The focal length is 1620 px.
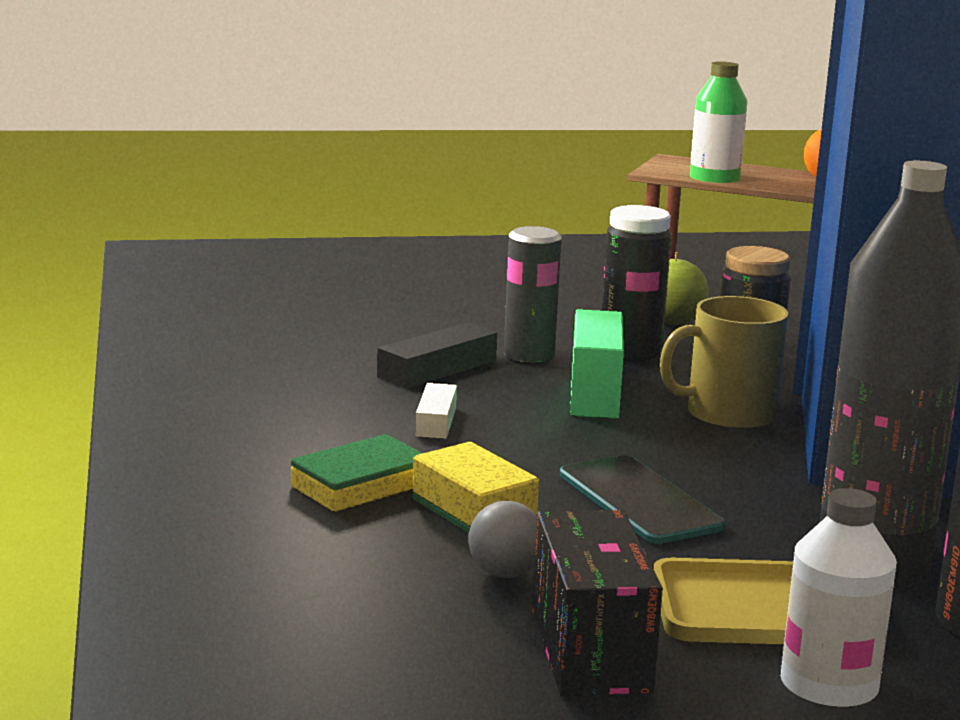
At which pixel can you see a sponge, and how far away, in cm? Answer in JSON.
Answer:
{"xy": [355, 472], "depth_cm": 131.7}

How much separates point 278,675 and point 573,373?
1.755ft

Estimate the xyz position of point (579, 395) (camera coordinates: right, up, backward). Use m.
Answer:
(0.093, -0.033, -1.516)

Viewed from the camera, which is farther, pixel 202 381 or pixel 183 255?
pixel 183 255

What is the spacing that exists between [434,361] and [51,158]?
3903 millimetres

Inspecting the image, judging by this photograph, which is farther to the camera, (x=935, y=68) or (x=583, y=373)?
(x=583, y=373)

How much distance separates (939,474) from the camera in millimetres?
1210

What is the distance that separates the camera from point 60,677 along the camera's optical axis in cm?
222.6

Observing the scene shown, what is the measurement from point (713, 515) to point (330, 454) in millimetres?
319

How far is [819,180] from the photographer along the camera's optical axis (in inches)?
60.13

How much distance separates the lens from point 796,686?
3.489ft

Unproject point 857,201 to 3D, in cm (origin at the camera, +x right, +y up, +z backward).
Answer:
(30.5, 12.8, -130.9)

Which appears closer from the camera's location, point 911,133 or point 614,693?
point 614,693

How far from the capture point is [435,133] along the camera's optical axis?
5823mm

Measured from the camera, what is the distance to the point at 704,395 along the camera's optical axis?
152.0 centimetres

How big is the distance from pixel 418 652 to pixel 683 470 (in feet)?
1.301

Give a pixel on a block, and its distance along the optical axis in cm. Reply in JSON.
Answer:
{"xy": [597, 364], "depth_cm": 150.5}

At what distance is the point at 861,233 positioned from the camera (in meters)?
1.317

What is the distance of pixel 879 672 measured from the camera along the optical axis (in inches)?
41.80
